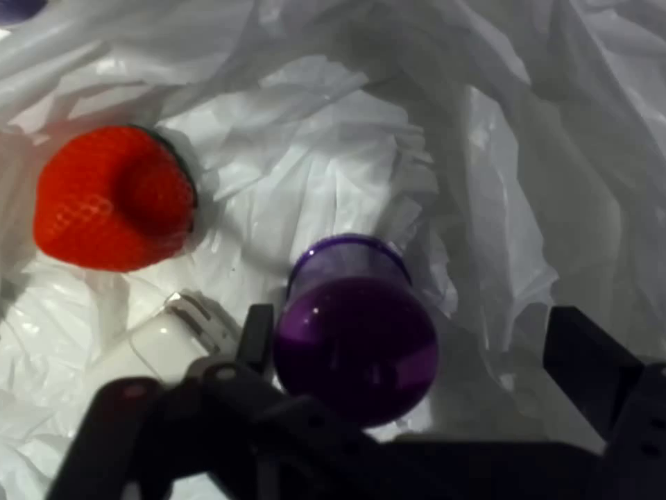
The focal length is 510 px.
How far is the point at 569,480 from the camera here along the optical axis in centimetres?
8.7

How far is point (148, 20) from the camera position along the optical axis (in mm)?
123

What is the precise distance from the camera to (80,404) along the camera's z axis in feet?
0.644

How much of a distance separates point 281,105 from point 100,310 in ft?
0.334

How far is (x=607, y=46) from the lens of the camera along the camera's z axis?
0.162 meters

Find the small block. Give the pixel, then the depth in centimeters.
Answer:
(164, 340), 16.3 centimeters

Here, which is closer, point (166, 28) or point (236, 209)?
point (166, 28)

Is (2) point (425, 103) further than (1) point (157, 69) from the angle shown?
Yes

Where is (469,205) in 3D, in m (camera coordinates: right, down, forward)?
(0.047, -0.015, 0.177)

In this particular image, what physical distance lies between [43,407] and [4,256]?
6.8 centimetres

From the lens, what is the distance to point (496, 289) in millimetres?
185

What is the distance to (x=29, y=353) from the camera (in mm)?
193

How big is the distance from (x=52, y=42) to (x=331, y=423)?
0.111m

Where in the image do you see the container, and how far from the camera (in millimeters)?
(355, 367), 128 millimeters

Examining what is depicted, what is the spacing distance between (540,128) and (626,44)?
0.114 ft

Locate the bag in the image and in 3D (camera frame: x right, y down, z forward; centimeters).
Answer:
(570,180), at (8.0, -2.3, 17.5)

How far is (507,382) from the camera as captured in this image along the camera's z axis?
0.645ft

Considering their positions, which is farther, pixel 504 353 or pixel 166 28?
pixel 504 353

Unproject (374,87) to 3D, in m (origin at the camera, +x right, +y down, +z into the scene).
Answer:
(0.013, -0.053, 0.165)

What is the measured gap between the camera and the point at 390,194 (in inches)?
6.92
